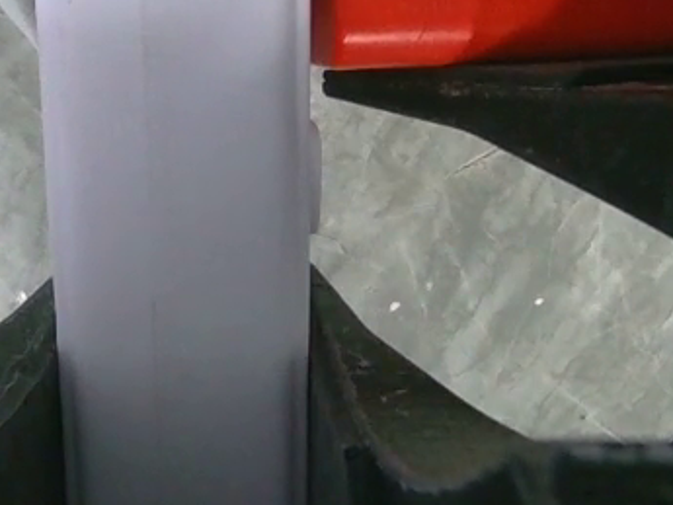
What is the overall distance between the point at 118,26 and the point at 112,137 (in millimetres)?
12

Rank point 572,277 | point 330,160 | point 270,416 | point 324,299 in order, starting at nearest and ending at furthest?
point 270,416 → point 324,299 → point 330,160 → point 572,277

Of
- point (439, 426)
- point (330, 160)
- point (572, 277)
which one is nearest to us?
point (439, 426)

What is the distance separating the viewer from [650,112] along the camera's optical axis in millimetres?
91

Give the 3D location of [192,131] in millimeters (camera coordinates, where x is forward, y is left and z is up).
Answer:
(89, 16, 13)

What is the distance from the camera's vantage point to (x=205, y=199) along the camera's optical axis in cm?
9.1

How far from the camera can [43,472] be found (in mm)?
92

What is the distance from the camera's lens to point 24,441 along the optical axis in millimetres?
83

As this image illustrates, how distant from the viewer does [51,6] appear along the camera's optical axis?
84 mm

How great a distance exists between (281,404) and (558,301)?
169mm

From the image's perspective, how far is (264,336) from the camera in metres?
0.098

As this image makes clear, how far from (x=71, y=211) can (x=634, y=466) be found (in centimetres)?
7.0

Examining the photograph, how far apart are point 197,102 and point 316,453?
0.145ft

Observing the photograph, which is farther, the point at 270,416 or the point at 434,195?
the point at 434,195

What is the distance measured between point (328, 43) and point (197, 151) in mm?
30

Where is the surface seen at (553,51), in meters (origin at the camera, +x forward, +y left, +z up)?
(0.116, -0.029, 0.027)

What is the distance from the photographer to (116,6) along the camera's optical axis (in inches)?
3.30

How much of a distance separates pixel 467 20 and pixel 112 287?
0.189ft

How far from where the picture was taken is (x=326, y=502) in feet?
0.298

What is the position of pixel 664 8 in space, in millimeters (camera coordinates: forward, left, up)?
(116, -44, 33)

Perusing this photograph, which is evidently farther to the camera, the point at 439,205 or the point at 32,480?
the point at 439,205

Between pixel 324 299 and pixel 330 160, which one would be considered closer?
pixel 324 299

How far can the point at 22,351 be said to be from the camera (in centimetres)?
9.6
